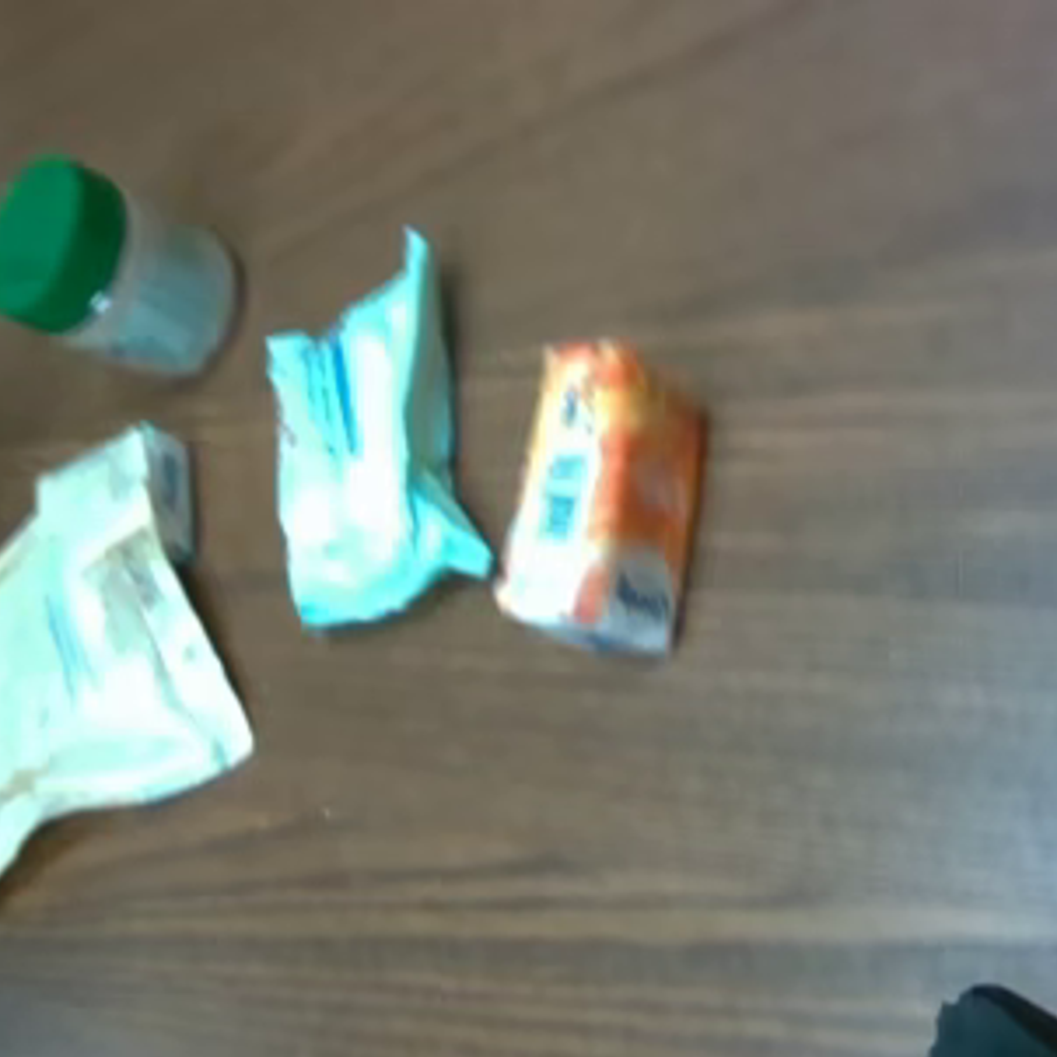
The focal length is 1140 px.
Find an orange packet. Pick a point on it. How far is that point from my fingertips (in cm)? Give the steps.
Where the fingertips would meet: at (428, 1042), depth ≈ 9.5 cm
Orange packet: at (607, 498), depth ≈ 29.2 cm
Forward = object depth - fingertip depth = 29.2 - 9.5 = 19.7 cm
Right of the fingertips ≈ 4.5 cm
Down from the fingertips ≈ -6.7 cm
Distance = √(forward² + right² + down²) = √(19.7² + 4.5² + (-6.7)²) = 21.3 cm
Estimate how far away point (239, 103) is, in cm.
50.9
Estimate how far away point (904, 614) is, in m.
0.286
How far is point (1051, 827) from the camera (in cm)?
25.7
